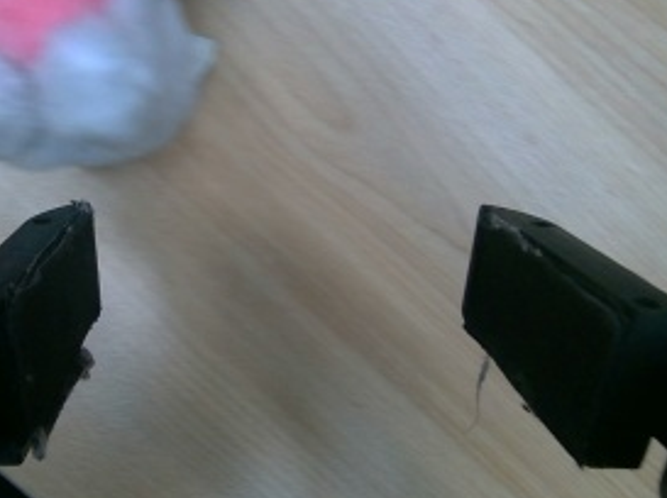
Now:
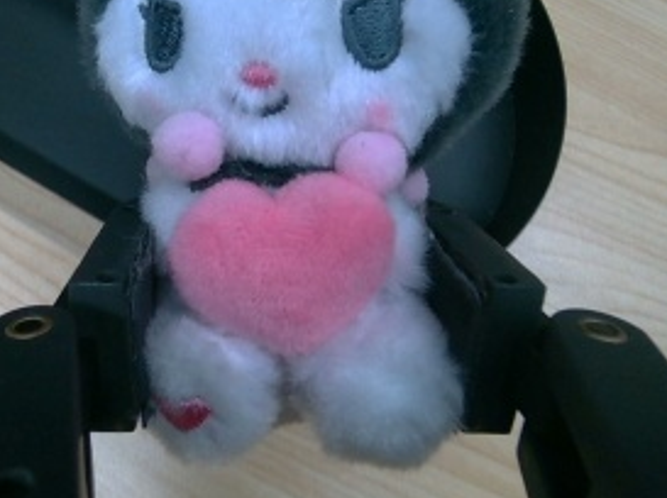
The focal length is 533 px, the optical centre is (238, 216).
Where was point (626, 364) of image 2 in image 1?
on the gripper
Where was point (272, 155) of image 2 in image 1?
out of view
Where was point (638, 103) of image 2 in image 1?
out of view
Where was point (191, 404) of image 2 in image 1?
moved
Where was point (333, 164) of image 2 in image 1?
out of view
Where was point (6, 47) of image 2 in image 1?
out of view
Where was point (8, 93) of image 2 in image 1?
out of view
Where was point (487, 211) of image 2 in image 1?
out of view
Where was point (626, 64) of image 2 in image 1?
out of view
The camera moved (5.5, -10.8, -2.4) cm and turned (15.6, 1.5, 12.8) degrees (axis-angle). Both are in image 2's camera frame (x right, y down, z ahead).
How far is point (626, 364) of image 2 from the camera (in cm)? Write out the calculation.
In image 1: it moves with the camera, so can't triangulate
Depth by eye ≈ 6.0 cm
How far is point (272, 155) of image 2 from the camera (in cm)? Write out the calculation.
In image 1: out of view, so can't triangulate
Depth by eye ≈ 7.2 cm
